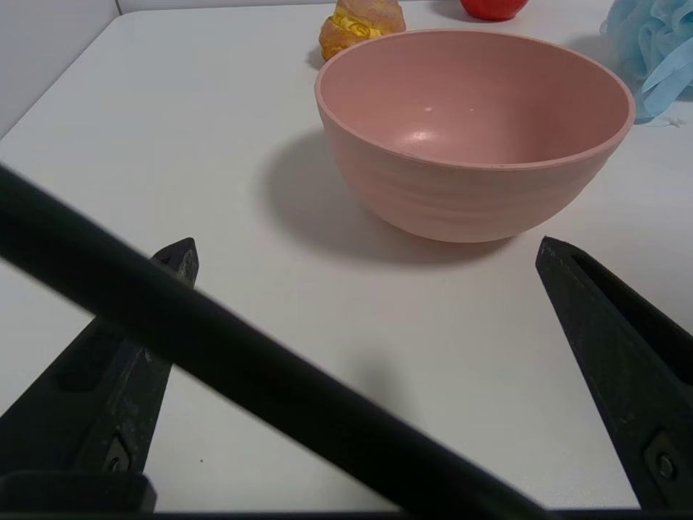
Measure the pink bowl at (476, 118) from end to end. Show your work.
True size ≈ 12.7 cm
Opposite edges: (327, 135), (624, 135)
Apparent size = 624 − 327 = 297 px
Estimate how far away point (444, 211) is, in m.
0.21
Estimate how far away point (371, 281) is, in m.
0.24
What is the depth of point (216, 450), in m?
0.18
